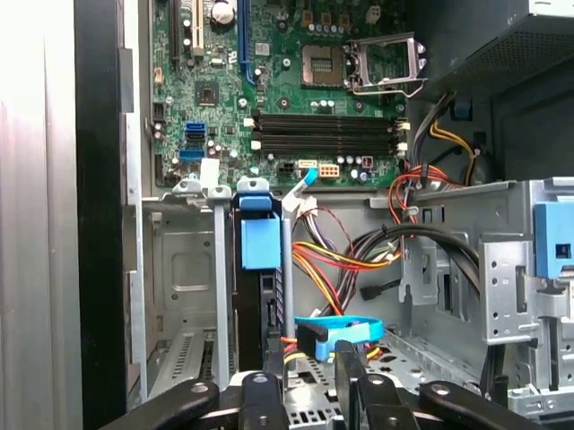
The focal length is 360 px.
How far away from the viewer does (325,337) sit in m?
0.15

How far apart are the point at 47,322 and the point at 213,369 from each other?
186mm

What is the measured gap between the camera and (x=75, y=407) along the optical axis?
1.045ft

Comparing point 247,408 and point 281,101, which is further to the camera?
point 281,101

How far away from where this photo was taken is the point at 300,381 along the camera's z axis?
0.23 m

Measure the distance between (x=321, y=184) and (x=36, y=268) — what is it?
0.889 ft

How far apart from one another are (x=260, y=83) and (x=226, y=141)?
0.211ft

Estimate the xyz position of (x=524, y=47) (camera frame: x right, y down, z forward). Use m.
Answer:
(0.178, -0.130, 0.263)

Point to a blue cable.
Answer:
[345,330]

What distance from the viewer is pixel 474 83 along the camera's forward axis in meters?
0.33

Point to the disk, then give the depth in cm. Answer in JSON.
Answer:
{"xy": [262, 246], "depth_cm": 19.1}

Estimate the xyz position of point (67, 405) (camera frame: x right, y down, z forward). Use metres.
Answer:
(-0.198, 0.168, 0.317)

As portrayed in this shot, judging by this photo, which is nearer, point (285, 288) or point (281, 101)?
point (285, 288)

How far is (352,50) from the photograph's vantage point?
13.51 inches

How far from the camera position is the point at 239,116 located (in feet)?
1.07

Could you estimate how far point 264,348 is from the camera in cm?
19.3

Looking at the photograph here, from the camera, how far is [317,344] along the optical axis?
15.2 cm

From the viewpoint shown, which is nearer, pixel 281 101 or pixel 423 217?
pixel 281 101

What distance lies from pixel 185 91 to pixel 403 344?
0.30 metres
